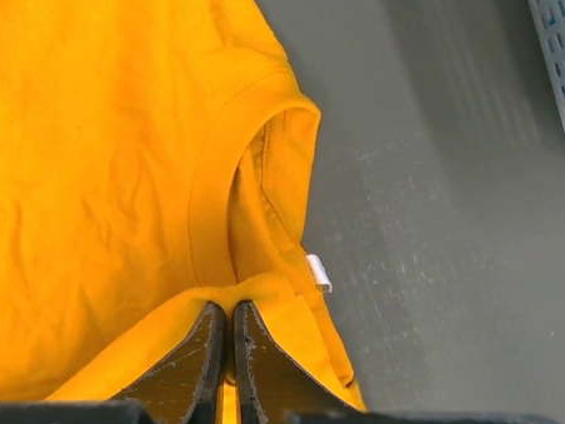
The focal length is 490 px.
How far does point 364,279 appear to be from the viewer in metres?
0.248

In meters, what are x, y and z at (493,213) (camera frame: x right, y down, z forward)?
(0.103, 0.001, 0.250)

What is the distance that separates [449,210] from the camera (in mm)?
248

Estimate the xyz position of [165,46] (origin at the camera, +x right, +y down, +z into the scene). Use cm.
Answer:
(-5.4, -7.6, 22.8)

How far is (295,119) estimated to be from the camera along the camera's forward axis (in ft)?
0.759

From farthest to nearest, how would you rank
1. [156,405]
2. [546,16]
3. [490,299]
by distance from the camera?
[490,299]
[546,16]
[156,405]

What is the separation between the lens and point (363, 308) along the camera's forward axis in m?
0.250

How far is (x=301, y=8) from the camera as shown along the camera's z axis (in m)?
0.237

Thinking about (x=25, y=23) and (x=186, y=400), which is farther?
(x=25, y=23)

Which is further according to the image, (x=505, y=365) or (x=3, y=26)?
(x=505, y=365)

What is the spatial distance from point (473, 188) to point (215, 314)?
0.559 feet

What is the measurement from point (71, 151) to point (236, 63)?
90 millimetres

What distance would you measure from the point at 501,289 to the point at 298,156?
12.3cm

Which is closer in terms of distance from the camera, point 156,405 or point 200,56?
point 156,405

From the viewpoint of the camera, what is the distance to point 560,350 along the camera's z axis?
0.258 meters

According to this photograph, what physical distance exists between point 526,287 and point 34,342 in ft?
0.830

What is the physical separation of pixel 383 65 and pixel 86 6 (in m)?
0.142

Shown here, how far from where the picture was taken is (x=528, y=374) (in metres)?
0.257

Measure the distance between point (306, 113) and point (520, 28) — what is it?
11.0cm

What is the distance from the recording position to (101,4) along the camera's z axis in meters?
0.227

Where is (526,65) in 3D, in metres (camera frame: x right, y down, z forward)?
(0.116, -0.069, 0.245)

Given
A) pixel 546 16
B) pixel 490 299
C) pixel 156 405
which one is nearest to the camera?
pixel 156 405

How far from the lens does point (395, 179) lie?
0.246 meters
